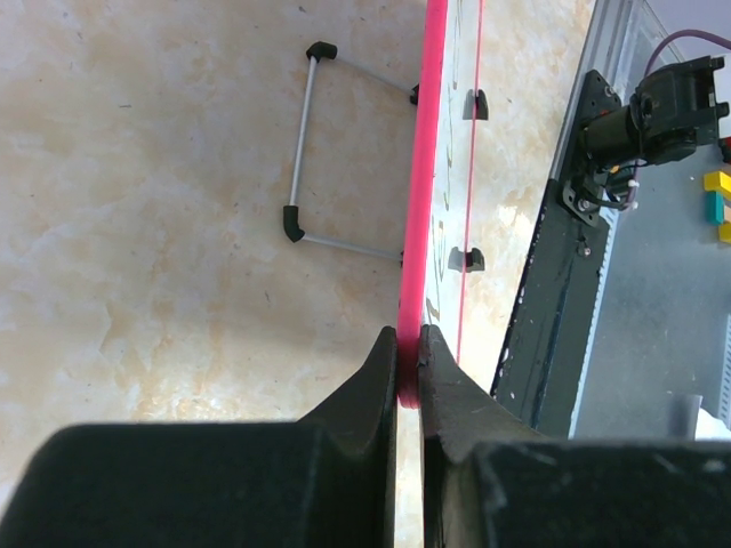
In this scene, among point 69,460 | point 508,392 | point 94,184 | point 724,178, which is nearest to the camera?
point 69,460

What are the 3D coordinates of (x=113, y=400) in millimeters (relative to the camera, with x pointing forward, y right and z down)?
(291, -141, 71)

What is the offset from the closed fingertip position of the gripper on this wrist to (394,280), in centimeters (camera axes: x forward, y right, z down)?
(25.5, 1.0, -1.4)

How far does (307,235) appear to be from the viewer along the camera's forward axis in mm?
362

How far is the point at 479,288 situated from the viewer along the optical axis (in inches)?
18.00

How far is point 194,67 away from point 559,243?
391mm

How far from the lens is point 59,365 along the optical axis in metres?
0.280

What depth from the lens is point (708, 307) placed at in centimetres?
71.3

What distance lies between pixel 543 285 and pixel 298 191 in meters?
0.283

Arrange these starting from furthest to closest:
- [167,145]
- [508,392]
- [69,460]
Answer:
[508,392], [167,145], [69,460]

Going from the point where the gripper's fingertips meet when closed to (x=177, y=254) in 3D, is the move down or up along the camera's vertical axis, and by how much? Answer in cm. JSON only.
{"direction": "up", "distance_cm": 3.2}

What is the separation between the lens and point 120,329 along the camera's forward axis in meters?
0.297

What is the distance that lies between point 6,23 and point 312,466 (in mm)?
348

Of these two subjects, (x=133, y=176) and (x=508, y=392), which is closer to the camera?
(x=133, y=176)

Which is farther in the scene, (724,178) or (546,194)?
(724,178)

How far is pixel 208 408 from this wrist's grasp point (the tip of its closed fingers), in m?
0.213

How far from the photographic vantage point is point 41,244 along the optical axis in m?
0.281

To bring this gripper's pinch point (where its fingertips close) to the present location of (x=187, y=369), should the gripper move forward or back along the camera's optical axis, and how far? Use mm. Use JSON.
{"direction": "forward", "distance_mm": 165}

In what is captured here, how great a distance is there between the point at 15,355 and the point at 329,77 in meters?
0.275

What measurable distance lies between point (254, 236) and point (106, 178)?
9.2cm

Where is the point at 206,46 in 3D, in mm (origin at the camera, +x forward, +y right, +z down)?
(340, -106, -153)

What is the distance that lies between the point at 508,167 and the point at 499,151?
19mm

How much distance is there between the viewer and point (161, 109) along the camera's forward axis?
12.64 inches

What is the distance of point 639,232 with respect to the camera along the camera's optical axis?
620 mm

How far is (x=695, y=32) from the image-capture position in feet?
2.311

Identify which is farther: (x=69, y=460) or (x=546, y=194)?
(x=546, y=194)

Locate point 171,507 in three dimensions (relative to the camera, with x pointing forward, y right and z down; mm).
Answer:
(31, -12, 14)
